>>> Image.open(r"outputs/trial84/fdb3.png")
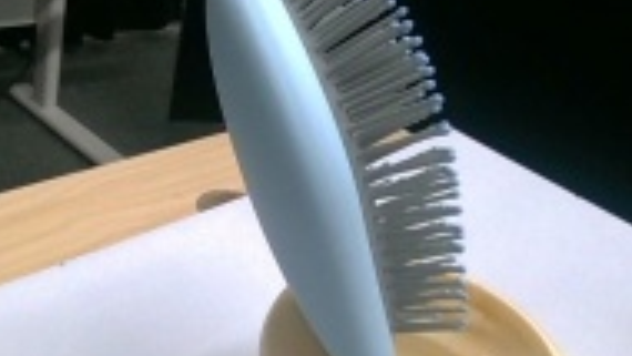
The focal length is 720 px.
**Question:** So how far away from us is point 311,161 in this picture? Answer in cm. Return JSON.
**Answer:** {"result_cm": 14.0}

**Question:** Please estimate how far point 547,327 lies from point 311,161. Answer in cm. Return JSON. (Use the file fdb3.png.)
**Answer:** {"result_cm": 33.6}

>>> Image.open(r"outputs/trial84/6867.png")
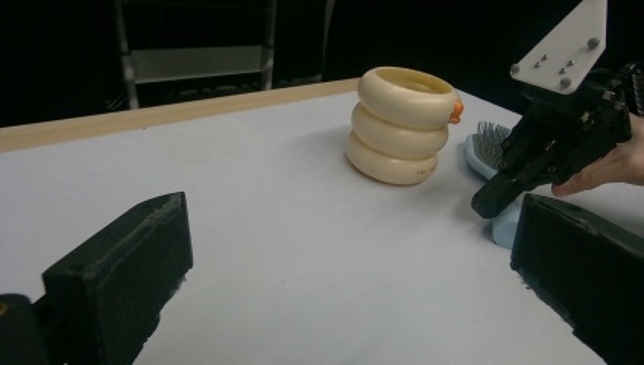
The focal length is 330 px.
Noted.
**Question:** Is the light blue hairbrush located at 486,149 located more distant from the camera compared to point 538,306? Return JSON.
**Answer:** {"result": true}

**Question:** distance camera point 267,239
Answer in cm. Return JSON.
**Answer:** {"result_cm": 25.4}

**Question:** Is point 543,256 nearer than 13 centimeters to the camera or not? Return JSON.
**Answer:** {"result": true}

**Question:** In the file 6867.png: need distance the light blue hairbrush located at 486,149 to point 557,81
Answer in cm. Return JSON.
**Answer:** {"result_cm": 16.7}

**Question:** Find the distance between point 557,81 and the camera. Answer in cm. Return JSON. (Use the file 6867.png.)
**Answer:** {"result_cm": 24.0}

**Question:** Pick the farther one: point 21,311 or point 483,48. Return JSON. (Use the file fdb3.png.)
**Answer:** {"result": "point 483,48"}

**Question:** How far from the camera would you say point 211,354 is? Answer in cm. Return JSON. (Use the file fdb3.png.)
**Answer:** {"result_cm": 33.2}

